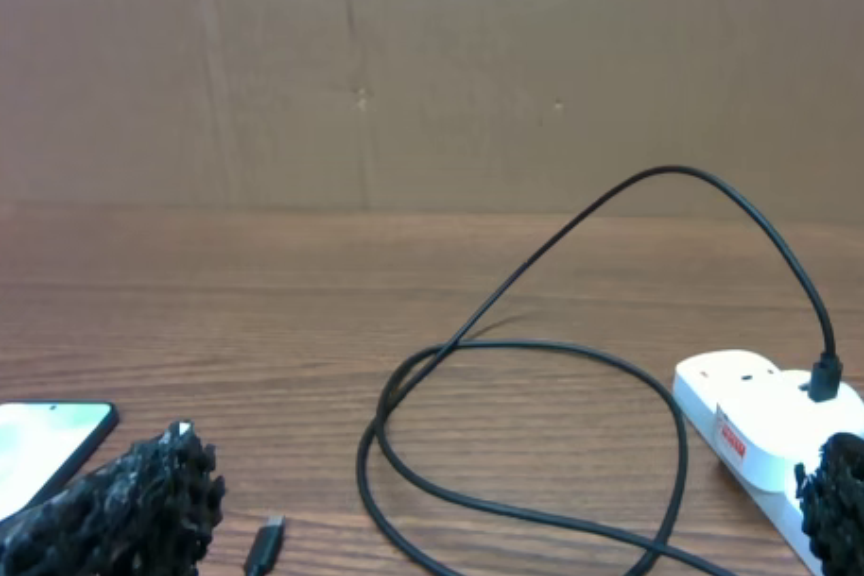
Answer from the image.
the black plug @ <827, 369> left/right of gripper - right
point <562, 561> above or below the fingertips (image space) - below
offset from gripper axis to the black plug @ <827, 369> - right by 6 inches / down by 4 inches
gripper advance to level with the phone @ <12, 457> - 7 inches
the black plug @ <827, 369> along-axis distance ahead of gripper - 6 inches
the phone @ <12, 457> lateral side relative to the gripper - left
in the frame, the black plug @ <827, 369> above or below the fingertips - above
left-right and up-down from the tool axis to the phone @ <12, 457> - left by 11 inches / down by 7 inches
